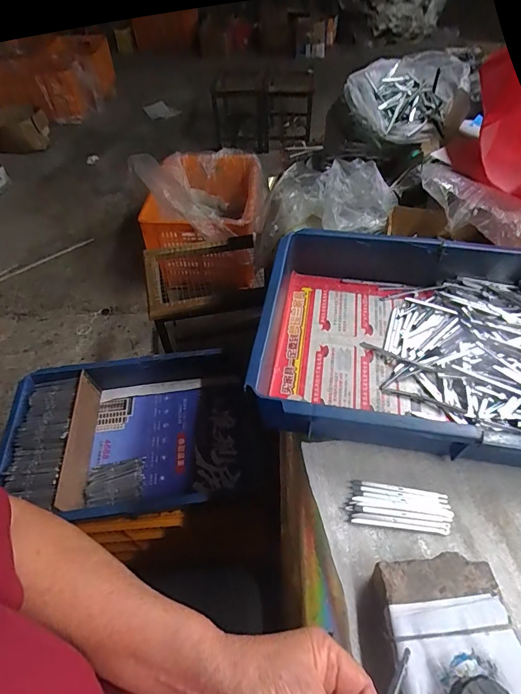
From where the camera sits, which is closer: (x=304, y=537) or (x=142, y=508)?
(x=304, y=537)

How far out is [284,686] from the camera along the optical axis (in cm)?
23.4

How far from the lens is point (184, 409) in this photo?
765mm

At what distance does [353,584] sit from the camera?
1.143 ft

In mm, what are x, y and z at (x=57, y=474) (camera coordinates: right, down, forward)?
(-317, 199, 625)

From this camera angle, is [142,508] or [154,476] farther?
[154,476]

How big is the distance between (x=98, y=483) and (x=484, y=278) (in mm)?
662

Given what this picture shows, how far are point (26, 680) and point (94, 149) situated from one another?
5.726 ft

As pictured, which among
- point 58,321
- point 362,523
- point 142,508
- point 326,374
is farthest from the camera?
point 58,321

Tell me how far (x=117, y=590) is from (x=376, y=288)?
46.1 cm

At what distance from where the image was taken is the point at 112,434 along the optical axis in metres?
0.735

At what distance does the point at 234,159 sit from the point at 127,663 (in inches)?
52.94

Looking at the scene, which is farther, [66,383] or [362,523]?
[66,383]

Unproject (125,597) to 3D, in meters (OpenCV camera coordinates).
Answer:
(-0.092, 0.170, 0.272)

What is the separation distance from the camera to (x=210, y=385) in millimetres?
793

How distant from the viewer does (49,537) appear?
28.7 centimetres

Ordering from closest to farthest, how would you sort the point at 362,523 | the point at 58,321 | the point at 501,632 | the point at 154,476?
the point at 501,632
the point at 362,523
the point at 154,476
the point at 58,321

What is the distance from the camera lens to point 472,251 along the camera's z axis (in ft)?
1.695

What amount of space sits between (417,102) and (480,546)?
64.0 centimetres

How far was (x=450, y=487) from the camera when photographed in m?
0.398

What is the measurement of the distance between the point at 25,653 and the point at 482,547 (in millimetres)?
360

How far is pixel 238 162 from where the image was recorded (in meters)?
1.335

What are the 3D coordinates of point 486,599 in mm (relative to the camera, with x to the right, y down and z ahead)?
(173, 193, 307)
